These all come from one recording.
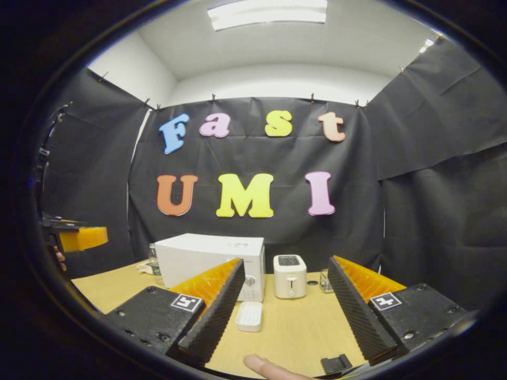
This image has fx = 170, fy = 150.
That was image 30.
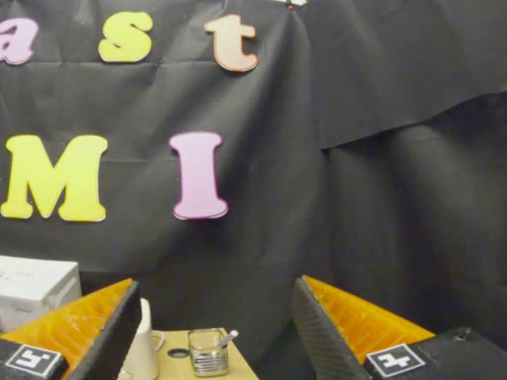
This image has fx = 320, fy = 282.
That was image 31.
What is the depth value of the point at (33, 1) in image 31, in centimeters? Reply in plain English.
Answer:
78.0 centimetres, roughly.
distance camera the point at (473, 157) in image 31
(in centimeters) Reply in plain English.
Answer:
That's 51.7 centimetres.
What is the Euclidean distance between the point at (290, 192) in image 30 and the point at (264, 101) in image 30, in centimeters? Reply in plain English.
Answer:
Approximately 87.0 centimetres.
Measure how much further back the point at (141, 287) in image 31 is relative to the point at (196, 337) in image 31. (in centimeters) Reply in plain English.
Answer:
Depth difference is 23.1 centimetres.
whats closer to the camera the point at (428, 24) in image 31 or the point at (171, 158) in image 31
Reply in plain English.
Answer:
The closer one is the point at (428, 24) in image 31.
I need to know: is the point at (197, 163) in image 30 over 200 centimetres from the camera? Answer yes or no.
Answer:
No.
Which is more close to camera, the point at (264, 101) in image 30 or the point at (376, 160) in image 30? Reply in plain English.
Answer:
It looks like the point at (376, 160) in image 30 is nearer.
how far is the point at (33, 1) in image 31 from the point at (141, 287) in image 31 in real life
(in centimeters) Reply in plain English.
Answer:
My estimate is 133.0 centimetres.
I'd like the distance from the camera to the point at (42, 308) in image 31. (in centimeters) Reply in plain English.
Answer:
40.2 centimetres.
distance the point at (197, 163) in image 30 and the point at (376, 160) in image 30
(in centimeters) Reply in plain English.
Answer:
About 125.1 centimetres.
